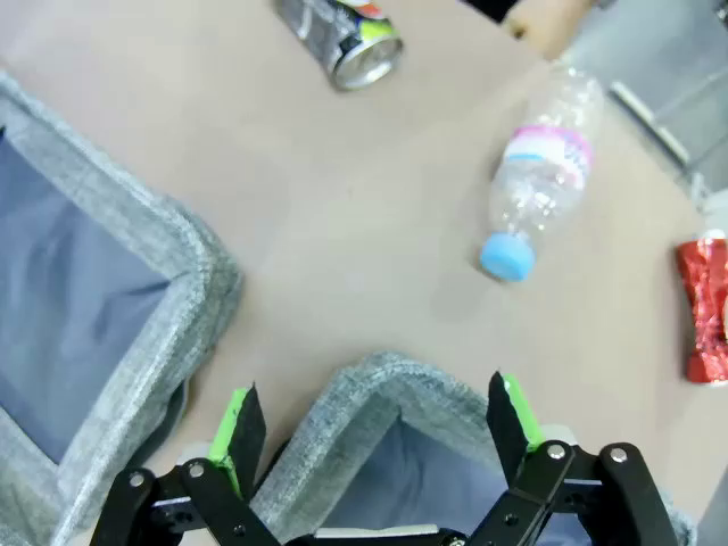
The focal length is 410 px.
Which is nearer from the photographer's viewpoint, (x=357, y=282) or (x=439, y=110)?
(x=357, y=282)

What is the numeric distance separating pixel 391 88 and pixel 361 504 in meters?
0.28

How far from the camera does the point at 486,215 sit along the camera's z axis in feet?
0.88

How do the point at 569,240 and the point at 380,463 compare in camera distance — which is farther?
the point at 569,240

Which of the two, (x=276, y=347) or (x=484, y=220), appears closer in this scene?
(x=276, y=347)

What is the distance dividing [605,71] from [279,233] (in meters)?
1.77

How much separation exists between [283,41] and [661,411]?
42.1 cm

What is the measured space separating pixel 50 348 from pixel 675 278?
485 millimetres

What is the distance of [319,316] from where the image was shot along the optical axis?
0.810 feet

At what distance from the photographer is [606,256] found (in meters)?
0.28

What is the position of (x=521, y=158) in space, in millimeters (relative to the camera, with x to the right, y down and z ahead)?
(101, -79, 239)

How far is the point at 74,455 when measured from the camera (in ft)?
0.67

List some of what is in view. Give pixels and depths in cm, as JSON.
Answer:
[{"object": "red can", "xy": [705, 308], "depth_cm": 25.2}, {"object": "dark printed can", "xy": [342, 39], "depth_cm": 22.3}, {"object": "bottle", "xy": [545, 181], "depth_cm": 22.9}]

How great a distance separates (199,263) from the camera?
0.17 metres

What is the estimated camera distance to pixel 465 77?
0.926 ft

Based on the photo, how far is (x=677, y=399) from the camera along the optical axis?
276mm

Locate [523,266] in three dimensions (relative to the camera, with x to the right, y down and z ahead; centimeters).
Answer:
(9.5, -1.1, 23.0)

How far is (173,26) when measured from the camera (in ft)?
0.85
